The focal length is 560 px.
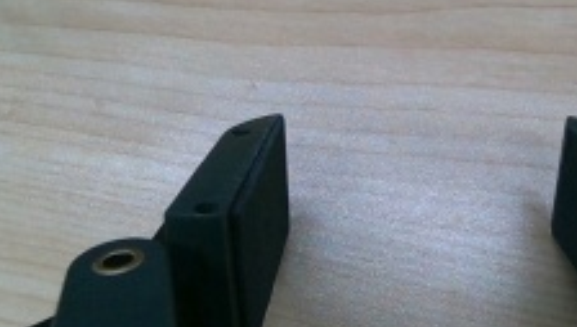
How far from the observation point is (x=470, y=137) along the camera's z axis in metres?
0.11

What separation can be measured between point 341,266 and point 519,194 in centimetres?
3.7

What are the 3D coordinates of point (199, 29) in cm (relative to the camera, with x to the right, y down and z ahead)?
(-2.0, -3.1, 13.4)

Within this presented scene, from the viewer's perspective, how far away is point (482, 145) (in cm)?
11.0

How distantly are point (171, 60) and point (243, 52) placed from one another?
0.64 inches

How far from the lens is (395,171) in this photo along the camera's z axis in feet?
0.36

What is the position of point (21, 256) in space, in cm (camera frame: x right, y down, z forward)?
(-4.9, 1.7, 11.4)

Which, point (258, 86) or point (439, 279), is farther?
point (258, 86)

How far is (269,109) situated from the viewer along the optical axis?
122 mm

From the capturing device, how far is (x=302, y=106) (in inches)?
4.75

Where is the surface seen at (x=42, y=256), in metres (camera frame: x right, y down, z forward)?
(-0.045, 0.017, 0.113)

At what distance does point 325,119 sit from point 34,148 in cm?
6.0

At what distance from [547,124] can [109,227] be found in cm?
9.0

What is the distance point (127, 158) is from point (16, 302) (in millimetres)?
32

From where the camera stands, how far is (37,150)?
4.91 inches

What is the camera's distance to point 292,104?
121mm

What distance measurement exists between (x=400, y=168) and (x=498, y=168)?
20mm

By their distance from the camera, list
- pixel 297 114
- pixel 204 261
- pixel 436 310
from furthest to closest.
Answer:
pixel 297 114 > pixel 436 310 > pixel 204 261

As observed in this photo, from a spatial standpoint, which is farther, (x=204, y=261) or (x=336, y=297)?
(x=336, y=297)

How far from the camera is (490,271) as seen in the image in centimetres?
9.9

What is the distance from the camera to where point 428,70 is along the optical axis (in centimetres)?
12.0

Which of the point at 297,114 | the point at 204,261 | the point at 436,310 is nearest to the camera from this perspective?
the point at 204,261
